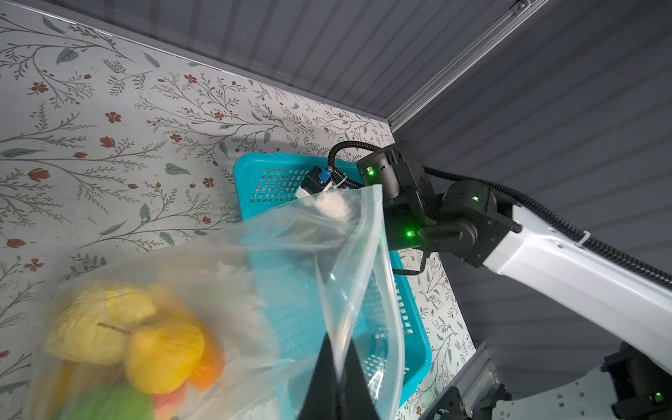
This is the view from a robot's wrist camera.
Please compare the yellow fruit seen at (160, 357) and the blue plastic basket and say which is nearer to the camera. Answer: The yellow fruit.
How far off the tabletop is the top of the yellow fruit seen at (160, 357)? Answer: 10 cm.
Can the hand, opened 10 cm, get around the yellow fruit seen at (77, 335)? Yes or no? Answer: Yes.
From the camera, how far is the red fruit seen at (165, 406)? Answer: 21 cm.
